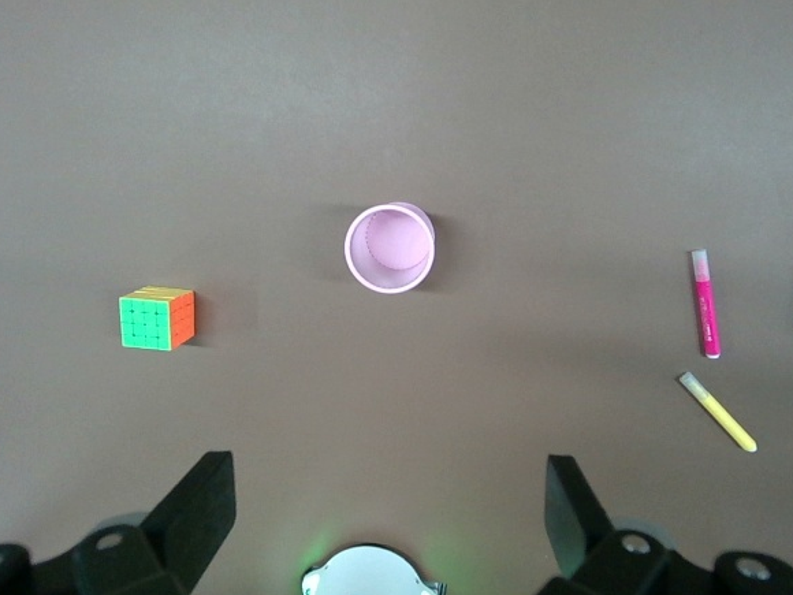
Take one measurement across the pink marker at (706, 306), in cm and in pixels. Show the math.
True size: about 12.9 cm
Edge pixels: (699, 251), (713, 358)
Size in pixels = sqrt((713 - 699)^2 + (358 - 251)^2) = 108 px
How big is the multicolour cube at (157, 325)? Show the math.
True size: about 7.4 cm
Edge pixels: (157, 287), (157, 349)
Size in pixels = 349 - 287 = 62 px
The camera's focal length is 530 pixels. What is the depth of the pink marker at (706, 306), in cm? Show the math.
Distance from the camera = focal length * true size / size in pixels = 530 * 12.9 / 108 = 63.3 cm
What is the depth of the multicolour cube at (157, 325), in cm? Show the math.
Distance from the camera = focal length * true size / size in pixels = 530 * 7.4 / 62 = 63.3 cm
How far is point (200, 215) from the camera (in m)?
0.632
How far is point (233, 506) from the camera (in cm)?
15.6
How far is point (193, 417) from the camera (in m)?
0.693
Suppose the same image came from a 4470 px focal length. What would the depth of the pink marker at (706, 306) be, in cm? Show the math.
Distance from the camera = focal length * true size / size in pixels = 4470 * 12.9 / 108 = 533.9 cm
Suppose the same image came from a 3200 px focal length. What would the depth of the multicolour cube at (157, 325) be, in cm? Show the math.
Distance from the camera = focal length * true size / size in pixels = 3200 * 7.4 / 62 = 381.9 cm
